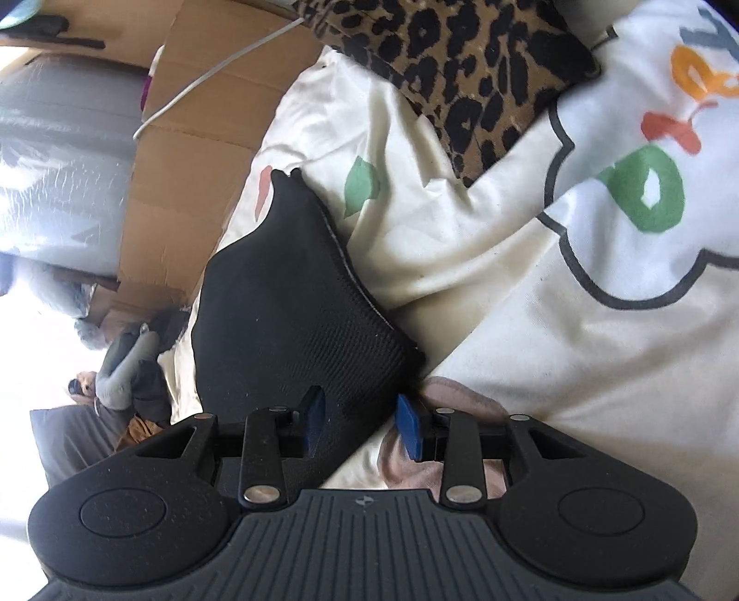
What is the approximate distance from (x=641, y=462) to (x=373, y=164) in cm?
20.2

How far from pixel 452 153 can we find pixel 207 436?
6.11 inches

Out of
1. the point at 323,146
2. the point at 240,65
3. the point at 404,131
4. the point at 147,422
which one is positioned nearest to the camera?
the point at 404,131

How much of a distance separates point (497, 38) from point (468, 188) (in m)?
0.07

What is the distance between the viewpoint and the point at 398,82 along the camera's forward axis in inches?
6.51

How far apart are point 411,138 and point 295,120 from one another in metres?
0.22

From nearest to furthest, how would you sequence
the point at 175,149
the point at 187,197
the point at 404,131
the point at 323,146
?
the point at 404,131, the point at 323,146, the point at 175,149, the point at 187,197

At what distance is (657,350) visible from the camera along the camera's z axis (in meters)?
0.07

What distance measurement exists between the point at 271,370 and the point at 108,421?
898 mm

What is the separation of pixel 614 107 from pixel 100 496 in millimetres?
183

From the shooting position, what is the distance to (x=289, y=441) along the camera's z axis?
3.52 inches

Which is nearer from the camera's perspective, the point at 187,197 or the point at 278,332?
the point at 278,332

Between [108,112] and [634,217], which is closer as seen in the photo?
[634,217]

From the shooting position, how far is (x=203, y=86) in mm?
361

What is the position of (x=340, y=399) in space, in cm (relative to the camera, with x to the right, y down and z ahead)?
(-1.1, 3.8, 14.9)

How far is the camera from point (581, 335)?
0.307 feet

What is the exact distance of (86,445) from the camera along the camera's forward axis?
0.67 m

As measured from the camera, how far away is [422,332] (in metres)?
0.15

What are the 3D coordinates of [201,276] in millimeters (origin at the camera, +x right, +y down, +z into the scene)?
(-413, -95, 788)

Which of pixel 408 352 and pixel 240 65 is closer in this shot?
pixel 408 352

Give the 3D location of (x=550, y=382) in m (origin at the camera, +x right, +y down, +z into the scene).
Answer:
(0.060, 0.022, 0.100)

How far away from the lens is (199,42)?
0.29 meters

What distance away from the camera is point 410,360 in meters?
0.13
